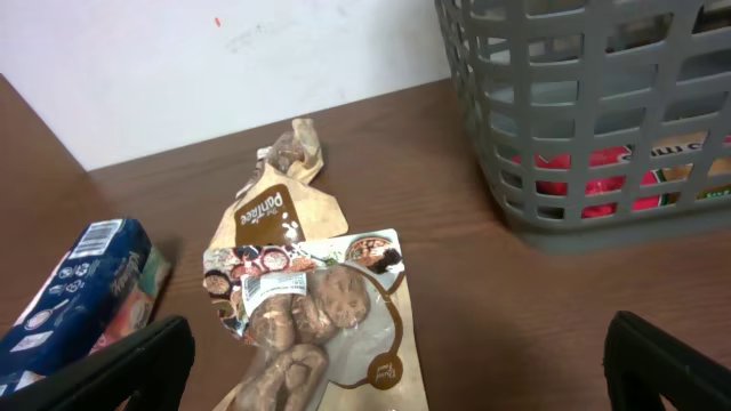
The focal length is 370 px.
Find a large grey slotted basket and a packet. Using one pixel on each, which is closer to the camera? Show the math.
Large grey slotted basket: at (587, 75), depth ≈ 17.2 cm
Packet: at (318, 308), depth ≈ 25.8 cm
Compare the depths: 17.2 < 25.8
Closer: large grey slotted basket
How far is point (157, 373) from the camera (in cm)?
8.1
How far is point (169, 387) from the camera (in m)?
0.087
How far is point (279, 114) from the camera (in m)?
0.631
